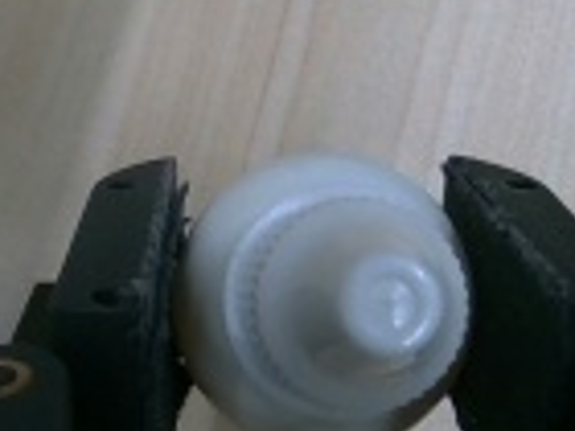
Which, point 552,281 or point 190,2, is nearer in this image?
point 552,281

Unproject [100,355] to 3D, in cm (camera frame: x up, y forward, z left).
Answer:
(-1.2, 7.4, 1.6)

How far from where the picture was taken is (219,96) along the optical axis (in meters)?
0.150

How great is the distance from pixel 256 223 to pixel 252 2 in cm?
7.8

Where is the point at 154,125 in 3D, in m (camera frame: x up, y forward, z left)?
(0.015, 0.149, 0.023)

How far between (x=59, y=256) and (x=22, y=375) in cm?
7.7

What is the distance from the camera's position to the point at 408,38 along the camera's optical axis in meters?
0.155

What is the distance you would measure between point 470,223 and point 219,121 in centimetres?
6.4

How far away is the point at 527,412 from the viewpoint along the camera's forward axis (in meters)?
0.081

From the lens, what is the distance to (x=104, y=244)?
86 mm

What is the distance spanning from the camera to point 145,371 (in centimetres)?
7.6

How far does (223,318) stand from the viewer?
0.084 meters

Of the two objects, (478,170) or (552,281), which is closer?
(552,281)

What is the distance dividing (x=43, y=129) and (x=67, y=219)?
1.6 centimetres

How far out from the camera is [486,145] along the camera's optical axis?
0.509 feet

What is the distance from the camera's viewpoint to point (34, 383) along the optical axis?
0.226 feet

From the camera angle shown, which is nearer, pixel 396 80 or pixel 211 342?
pixel 211 342

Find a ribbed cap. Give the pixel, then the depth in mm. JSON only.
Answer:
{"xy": [322, 330], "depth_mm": 78}
